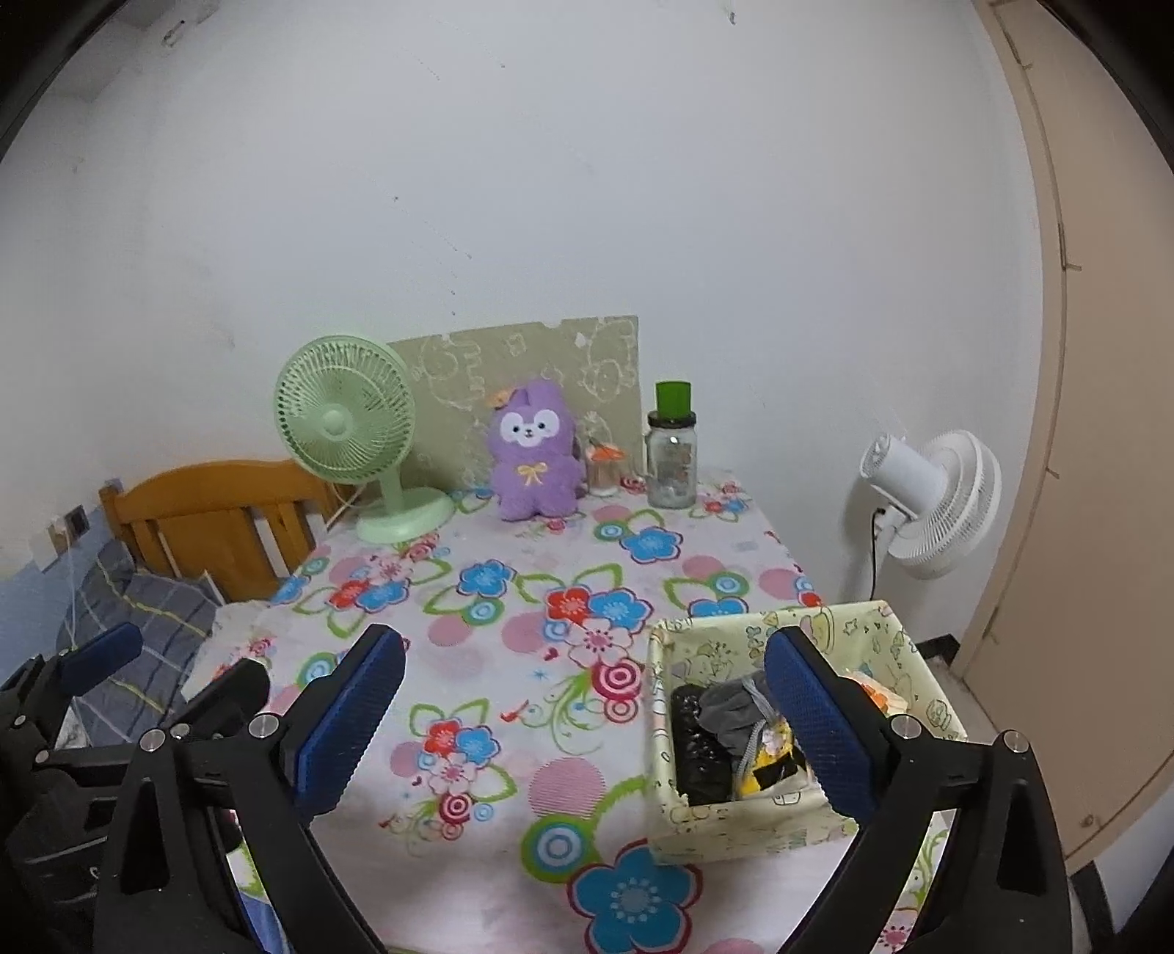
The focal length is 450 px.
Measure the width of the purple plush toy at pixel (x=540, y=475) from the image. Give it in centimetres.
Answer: about 12.9 cm
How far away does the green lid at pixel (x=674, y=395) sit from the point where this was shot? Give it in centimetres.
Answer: about 62.8 cm
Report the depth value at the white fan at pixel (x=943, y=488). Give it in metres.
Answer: about 0.616 m
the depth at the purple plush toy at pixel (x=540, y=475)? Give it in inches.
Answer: about 26.7 in
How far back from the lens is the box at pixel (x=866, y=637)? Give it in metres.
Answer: about 0.311 m
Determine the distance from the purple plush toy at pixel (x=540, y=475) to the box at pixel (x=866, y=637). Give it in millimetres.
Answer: about 497 mm
